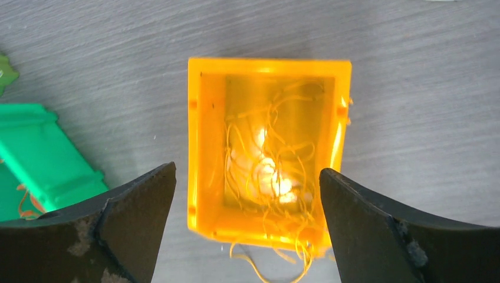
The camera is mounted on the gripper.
<question>Which way, right or left, is the correct direction to pan the camera to centre the green toy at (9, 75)?</question>
<answer>left</answer>
<question>Which border of the frame, left or right, lies furthest from the green plastic bin at (46, 165)?</question>
<answer>right</answer>
